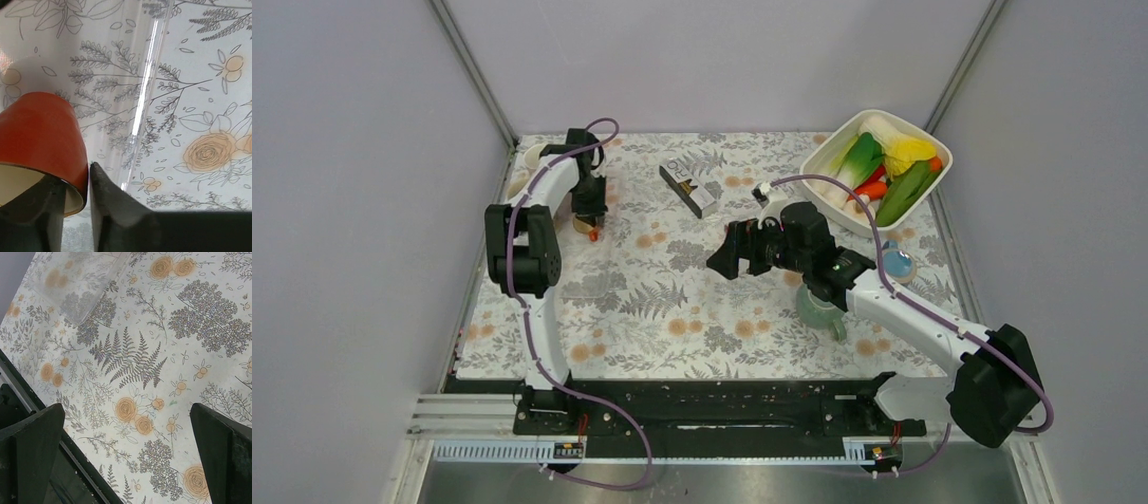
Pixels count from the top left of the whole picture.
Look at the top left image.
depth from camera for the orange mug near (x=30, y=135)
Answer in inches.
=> 4.4 in
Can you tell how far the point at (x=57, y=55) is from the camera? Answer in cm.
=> 14.6 cm
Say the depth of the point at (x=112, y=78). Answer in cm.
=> 16.1 cm
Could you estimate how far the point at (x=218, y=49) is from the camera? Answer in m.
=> 0.164 m
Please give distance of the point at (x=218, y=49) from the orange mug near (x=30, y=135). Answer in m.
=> 0.122 m
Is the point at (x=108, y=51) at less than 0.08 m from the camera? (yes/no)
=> no
